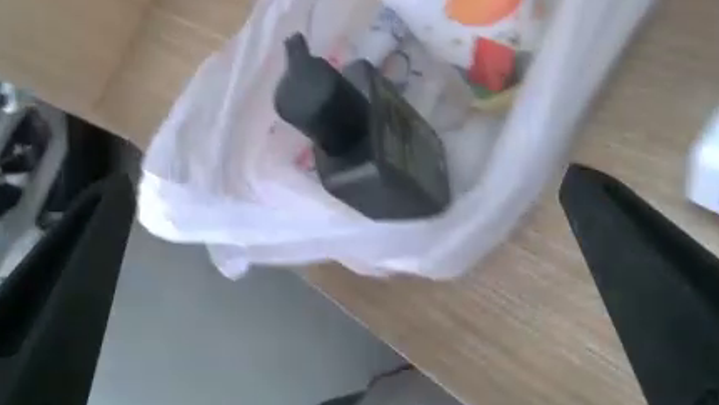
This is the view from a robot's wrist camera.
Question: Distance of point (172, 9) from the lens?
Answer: Looks like 57.2 centimetres.

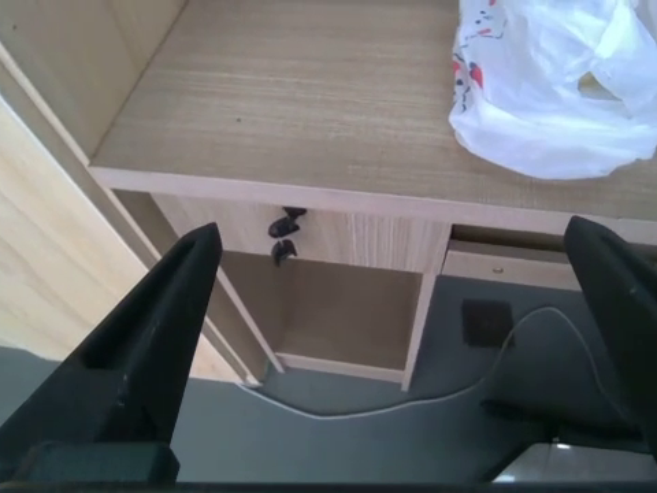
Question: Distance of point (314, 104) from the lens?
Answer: Looks like 41.3 centimetres.

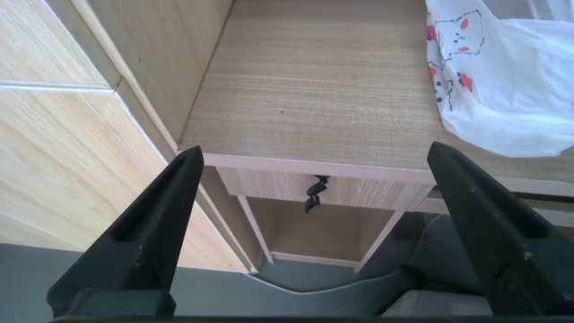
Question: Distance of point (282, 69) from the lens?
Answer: Looks like 40.8 centimetres.

